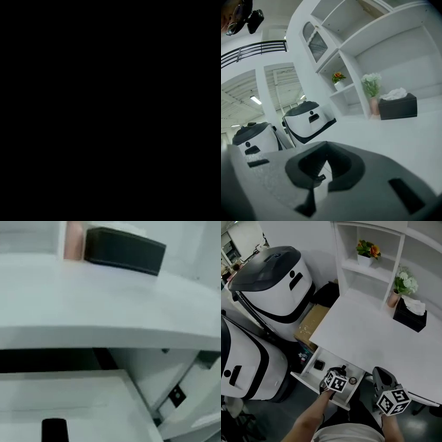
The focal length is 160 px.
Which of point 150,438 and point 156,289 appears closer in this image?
point 150,438

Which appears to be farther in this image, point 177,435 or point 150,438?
point 177,435

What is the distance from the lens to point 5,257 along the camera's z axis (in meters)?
0.344

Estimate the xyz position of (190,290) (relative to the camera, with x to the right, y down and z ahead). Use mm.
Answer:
(226, -119, 467)

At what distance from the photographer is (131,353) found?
0.275 m

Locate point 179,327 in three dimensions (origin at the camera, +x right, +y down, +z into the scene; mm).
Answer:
(56, -5, 136)

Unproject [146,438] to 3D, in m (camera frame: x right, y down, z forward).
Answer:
(0.051, 0.124, 0.171)

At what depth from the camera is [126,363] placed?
11.25 inches

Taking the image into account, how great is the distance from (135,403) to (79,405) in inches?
4.09

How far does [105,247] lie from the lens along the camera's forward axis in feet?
1.378

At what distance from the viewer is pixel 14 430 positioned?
0.177m

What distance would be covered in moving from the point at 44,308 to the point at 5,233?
1.934ft

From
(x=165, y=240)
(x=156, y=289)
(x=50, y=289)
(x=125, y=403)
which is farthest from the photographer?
(x=165, y=240)

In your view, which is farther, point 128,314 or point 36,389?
point 36,389

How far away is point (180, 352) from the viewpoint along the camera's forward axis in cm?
19.0

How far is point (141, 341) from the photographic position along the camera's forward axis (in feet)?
0.377

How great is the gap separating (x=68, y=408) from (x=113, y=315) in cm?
20.5

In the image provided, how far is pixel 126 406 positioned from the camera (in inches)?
8.68

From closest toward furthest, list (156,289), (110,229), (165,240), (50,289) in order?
(50,289)
(156,289)
(110,229)
(165,240)

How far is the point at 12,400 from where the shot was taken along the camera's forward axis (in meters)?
0.192

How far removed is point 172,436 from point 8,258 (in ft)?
1.651

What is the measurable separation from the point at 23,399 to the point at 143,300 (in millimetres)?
210

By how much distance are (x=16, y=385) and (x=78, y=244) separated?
43.7cm
